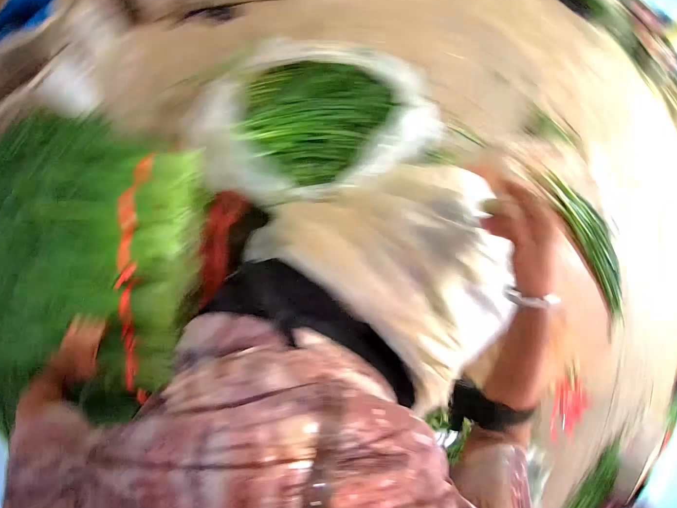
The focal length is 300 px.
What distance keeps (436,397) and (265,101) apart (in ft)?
2.573

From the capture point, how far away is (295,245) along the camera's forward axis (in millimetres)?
387

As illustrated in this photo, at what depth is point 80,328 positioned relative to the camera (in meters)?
0.381

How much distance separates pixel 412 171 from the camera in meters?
0.406

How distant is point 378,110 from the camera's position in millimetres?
737

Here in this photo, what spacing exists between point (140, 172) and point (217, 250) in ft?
0.895

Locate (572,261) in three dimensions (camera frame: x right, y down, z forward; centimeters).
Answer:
(50.7, 0.9, 49.8)

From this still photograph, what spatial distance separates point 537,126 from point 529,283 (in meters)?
1.172

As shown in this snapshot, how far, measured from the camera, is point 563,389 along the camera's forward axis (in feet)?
1.645

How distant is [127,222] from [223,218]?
9.98 inches

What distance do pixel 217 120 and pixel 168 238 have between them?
396 mm

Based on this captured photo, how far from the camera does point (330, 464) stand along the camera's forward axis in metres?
0.159

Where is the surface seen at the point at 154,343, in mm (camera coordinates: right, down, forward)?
(-341, 164, 460)

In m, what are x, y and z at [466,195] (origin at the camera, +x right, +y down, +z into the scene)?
(0.162, -0.075, 0.348)

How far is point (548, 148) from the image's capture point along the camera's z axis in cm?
53.9

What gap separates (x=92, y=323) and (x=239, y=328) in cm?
36.0

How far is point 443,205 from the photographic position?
1.188 feet

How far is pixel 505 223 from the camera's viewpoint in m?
0.291
